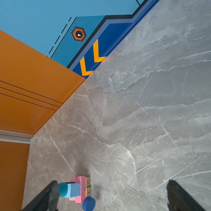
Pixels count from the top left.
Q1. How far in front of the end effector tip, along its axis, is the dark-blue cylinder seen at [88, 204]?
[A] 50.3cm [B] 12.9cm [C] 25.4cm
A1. B

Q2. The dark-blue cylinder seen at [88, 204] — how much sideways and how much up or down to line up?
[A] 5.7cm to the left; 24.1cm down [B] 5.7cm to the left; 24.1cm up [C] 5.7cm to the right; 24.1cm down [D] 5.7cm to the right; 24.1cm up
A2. A

